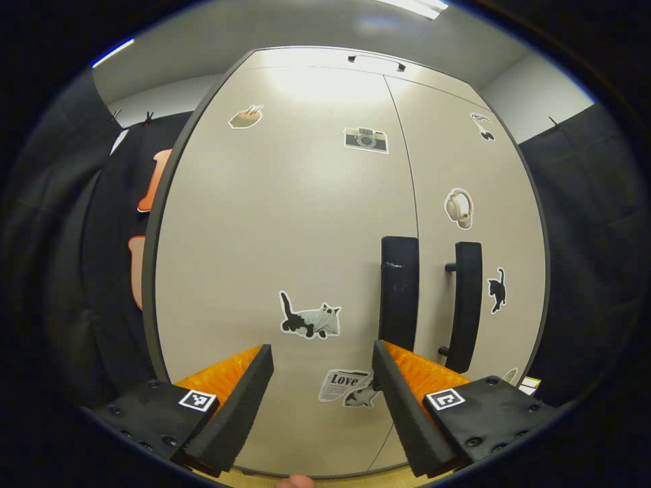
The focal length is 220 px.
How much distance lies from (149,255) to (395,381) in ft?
0.793

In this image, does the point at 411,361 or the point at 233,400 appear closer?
the point at 233,400

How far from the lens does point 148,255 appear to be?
168 millimetres

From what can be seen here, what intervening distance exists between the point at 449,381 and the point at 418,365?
0.085ft

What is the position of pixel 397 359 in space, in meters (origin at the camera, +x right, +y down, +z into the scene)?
(0.045, 0.082, 0.114)

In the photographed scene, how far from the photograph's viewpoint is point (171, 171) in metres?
0.188

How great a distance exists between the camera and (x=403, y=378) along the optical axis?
90 mm

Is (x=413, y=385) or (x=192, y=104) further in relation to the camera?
(x=192, y=104)

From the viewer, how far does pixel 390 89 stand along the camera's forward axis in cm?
29.1

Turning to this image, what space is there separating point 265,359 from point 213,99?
374mm

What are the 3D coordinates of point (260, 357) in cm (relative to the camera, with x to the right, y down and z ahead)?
(-4.3, 8.6, 12.2)

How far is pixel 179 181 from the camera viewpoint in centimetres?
19.5

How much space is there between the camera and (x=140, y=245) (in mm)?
560

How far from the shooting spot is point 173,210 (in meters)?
0.188

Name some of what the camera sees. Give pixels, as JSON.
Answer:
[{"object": "shoe cabinet", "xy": [296, 224]}]

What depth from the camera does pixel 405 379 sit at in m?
0.090

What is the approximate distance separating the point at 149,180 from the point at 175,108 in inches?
20.35
